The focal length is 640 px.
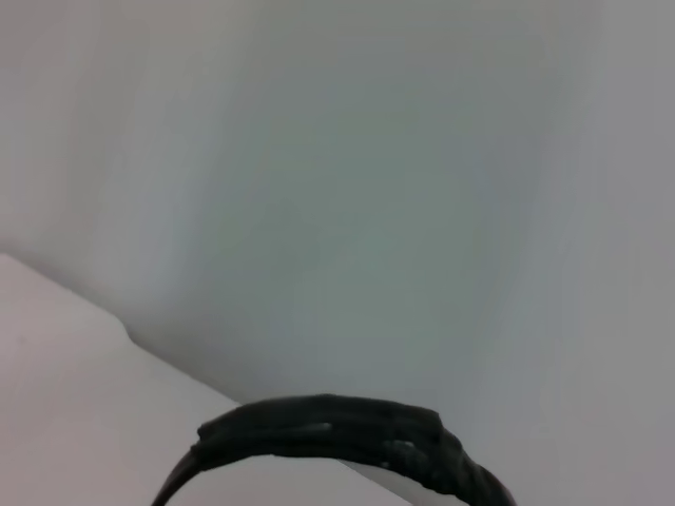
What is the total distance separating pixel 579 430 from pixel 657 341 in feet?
0.262

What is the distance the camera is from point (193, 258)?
57.5cm

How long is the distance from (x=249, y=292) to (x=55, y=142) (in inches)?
10.63

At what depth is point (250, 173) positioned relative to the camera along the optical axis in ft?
1.762

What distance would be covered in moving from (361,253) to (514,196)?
124 millimetres

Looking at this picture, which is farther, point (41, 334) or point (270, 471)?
point (41, 334)

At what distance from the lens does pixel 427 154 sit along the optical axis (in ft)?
1.511

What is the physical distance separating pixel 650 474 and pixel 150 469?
32.2 centimetres

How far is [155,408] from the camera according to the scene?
19.19 inches

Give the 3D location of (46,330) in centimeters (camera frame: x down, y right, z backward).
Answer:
(6.5, -25.6, -55.4)

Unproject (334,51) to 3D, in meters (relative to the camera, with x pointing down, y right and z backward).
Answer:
(-0.156, -0.008, -0.492)

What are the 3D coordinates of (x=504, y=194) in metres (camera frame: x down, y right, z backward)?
(-0.041, 0.109, -0.436)

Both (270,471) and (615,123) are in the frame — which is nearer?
(615,123)

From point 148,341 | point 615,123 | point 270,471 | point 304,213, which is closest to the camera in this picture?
point 615,123

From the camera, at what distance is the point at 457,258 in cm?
45.7

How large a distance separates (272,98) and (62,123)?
24.8 cm

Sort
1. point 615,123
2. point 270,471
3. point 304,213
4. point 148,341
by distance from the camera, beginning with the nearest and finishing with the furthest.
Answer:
point 615,123 → point 270,471 → point 304,213 → point 148,341

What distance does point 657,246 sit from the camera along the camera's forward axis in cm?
39.5

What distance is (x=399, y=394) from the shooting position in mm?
490

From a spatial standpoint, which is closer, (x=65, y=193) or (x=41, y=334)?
(x=41, y=334)

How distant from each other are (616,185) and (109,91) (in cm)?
45.4

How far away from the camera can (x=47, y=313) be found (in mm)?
580

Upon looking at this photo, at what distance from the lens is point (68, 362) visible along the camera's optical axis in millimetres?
516
